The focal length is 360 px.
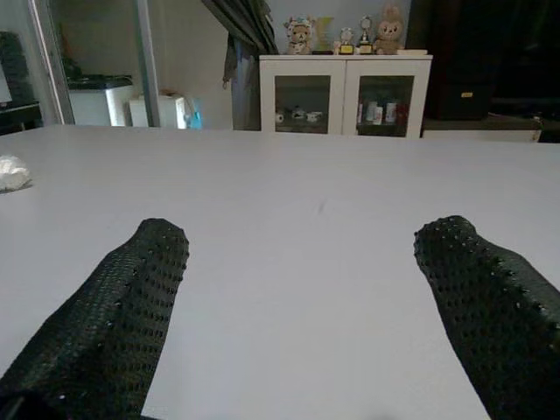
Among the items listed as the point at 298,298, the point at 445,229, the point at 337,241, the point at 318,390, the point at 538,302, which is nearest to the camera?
the point at 538,302

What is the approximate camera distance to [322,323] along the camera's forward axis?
229 mm

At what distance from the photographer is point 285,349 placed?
0.683ft

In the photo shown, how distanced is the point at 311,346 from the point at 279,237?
143mm

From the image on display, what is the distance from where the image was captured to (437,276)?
3.74 inches

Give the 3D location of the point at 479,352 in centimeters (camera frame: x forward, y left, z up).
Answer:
(7.6, -4.3, -3.1)

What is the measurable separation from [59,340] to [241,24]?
5.627ft

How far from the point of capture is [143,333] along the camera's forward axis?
0.244ft

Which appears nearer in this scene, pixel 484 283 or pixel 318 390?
pixel 484 283

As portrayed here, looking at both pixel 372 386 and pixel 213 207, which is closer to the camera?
pixel 372 386

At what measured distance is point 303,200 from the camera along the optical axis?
1.401 ft

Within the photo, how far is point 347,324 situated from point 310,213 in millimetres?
177

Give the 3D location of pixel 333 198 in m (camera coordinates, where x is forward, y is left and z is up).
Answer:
(0.435, -0.069, 0.013)

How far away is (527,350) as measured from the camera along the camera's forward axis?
6.3 cm

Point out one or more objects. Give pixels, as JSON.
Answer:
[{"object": "white glass-door cabinet", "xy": [346, 95]}]

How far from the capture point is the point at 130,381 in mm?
68

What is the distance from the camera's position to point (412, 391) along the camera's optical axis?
0.180 m

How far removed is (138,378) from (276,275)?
0.697ft
